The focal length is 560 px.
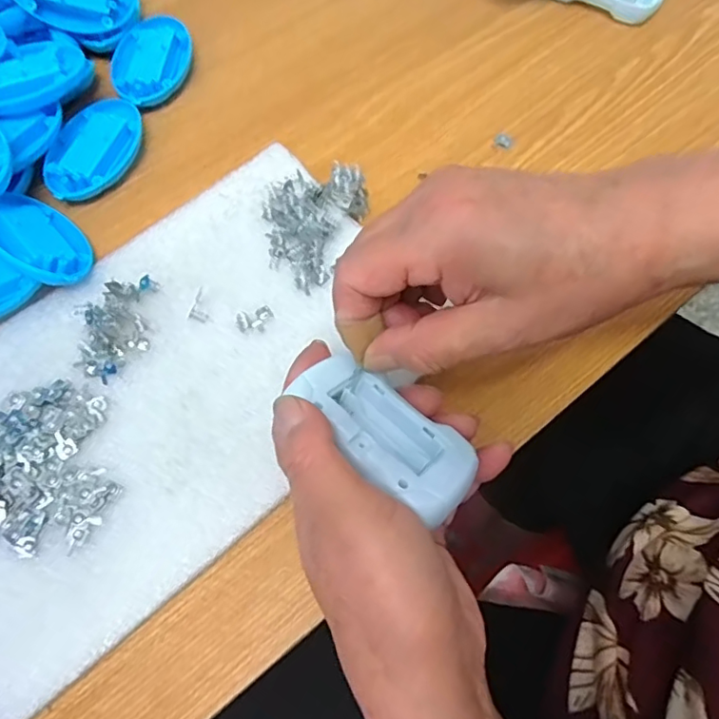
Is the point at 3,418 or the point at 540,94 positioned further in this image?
the point at 540,94

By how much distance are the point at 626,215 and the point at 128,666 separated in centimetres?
28.8

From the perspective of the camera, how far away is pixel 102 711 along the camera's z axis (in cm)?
25.3

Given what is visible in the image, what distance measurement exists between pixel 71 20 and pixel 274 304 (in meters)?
0.279

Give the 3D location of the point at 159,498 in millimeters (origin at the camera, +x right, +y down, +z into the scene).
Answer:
(-102, 71, 284)

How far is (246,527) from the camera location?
0.276 m

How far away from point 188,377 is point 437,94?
27.1 centimetres

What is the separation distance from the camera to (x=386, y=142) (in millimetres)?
392

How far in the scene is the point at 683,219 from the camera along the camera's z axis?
204 mm

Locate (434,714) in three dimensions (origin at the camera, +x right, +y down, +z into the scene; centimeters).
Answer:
(2.4, 11.5, 18.1)

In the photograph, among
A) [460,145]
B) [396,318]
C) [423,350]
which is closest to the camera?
[423,350]

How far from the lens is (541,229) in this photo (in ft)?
0.640

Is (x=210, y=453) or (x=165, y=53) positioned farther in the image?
(x=165, y=53)

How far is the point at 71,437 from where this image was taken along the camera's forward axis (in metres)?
0.295

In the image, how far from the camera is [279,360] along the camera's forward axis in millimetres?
311

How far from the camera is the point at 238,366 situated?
31.3cm

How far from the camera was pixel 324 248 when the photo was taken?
0.333m

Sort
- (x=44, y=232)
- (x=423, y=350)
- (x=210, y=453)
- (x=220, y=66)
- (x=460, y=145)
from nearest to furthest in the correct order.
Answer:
(x=423, y=350)
(x=210, y=453)
(x=44, y=232)
(x=460, y=145)
(x=220, y=66)

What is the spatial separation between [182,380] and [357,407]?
11.4 centimetres

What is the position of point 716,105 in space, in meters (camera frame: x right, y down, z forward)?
(0.249, -0.177, 0.396)

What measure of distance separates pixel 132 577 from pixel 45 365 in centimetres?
13.2

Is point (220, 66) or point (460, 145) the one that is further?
point (220, 66)
